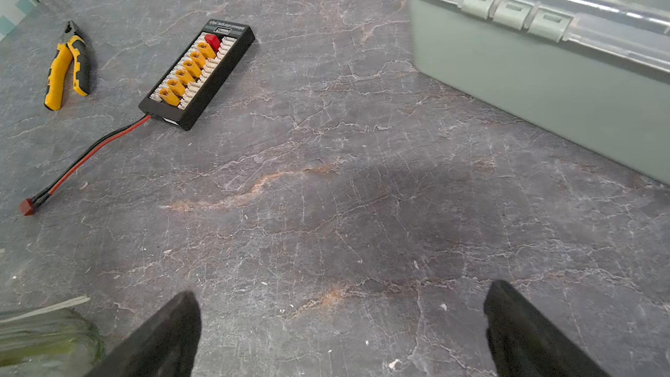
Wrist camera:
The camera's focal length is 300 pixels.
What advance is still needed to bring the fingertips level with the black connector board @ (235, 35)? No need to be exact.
Roughly 13 inches.

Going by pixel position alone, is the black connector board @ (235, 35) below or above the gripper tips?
In the 2D image, the black connector board @ (235, 35) is above the gripper tips.

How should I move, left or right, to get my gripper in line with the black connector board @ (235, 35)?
My answer: left.

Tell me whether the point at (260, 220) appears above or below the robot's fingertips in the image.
In the image, the point at (260, 220) is above the robot's fingertips.

